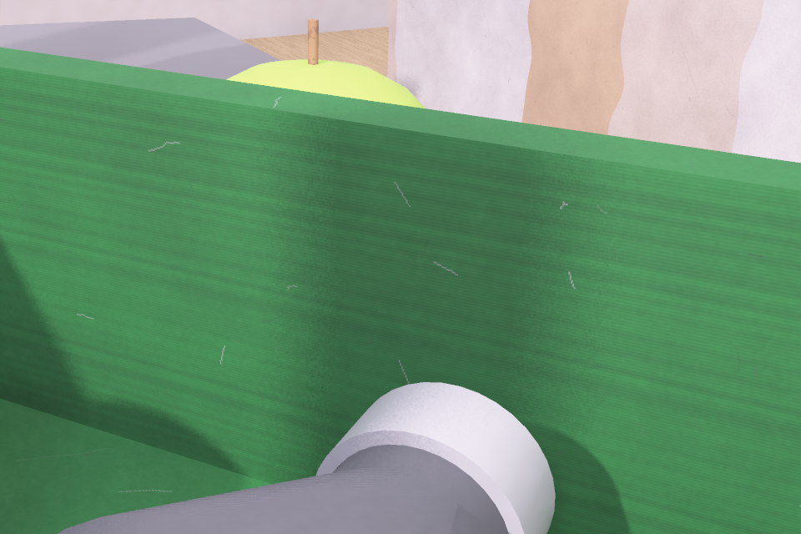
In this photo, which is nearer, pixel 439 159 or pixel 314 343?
pixel 439 159

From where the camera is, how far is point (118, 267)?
17.2 centimetres

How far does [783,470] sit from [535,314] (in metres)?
0.042

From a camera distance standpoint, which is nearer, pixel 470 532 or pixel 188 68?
pixel 470 532

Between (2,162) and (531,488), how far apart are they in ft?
0.384

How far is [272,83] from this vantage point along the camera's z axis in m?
0.209

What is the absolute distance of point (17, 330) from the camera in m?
0.189

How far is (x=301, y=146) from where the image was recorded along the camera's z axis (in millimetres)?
147

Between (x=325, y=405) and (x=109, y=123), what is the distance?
62 millimetres

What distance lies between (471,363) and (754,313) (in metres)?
0.044

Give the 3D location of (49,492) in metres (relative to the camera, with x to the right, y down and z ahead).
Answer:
(-0.064, 0.041, 0.171)

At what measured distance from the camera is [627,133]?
54.8 cm

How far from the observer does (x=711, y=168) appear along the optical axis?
127 mm

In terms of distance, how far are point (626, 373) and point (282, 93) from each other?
0.072 meters

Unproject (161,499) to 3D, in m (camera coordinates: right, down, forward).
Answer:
(-0.044, 0.042, 0.170)

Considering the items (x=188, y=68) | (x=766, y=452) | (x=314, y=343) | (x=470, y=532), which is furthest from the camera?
(x=188, y=68)

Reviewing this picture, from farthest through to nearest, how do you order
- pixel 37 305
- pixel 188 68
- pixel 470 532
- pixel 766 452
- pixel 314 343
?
pixel 188 68 → pixel 37 305 → pixel 314 343 → pixel 766 452 → pixel 470 532

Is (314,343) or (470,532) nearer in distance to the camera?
(470,532)

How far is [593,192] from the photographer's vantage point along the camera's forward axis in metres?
0.131

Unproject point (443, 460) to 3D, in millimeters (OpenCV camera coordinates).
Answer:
(5, 23, 113)

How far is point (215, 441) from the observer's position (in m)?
0.178

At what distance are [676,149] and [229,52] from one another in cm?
46.9

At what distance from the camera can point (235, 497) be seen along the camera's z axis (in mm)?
87
